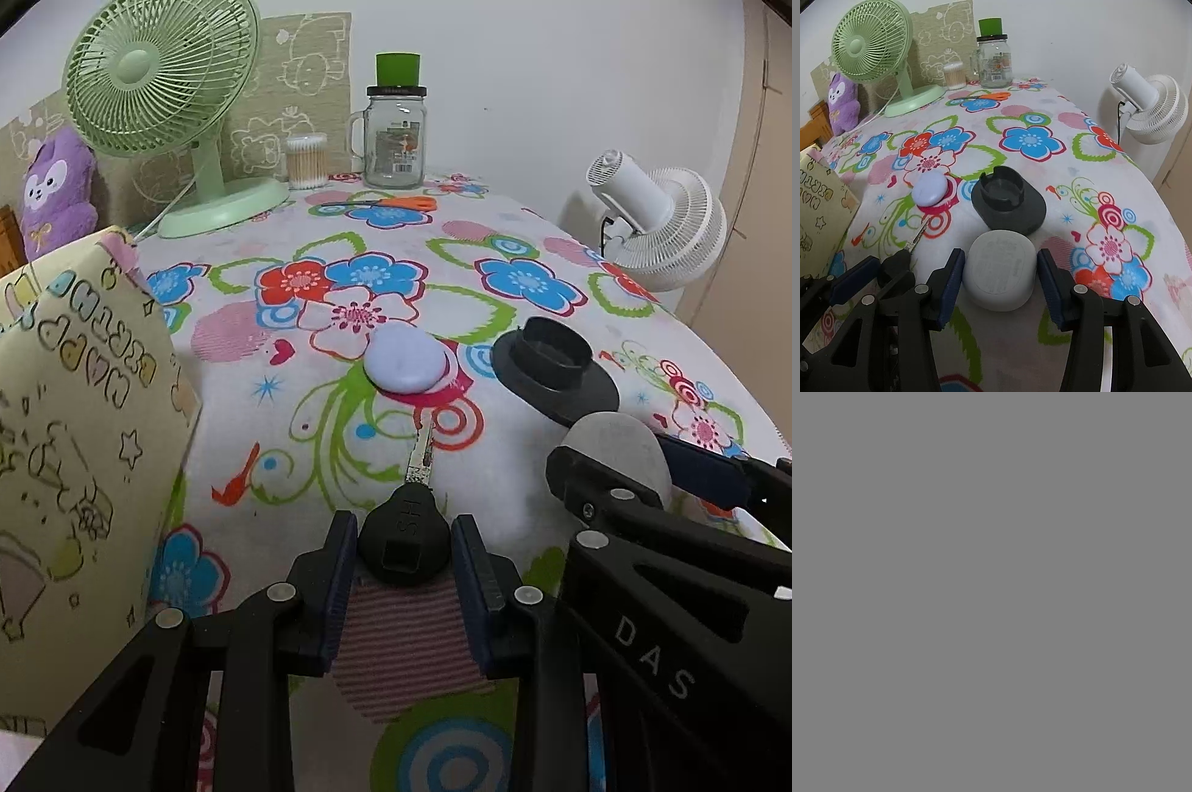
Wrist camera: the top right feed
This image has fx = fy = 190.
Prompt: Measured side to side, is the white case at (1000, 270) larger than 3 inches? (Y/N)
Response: N

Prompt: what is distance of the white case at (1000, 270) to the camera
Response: 4.1 inches

